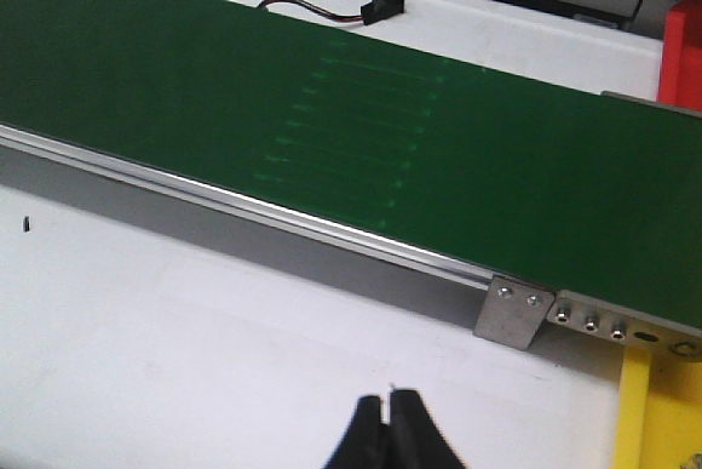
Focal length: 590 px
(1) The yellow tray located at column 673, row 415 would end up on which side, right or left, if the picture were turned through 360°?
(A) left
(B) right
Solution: B
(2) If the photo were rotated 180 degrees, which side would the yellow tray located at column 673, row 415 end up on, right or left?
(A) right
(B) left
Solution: B
